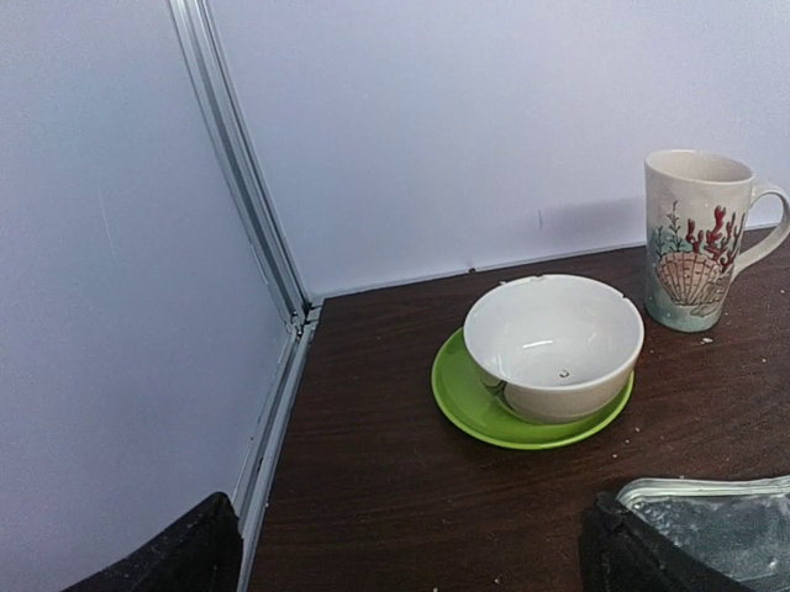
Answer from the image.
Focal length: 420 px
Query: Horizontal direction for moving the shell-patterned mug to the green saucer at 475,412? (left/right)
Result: left
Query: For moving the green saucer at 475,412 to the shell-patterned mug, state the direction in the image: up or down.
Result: up
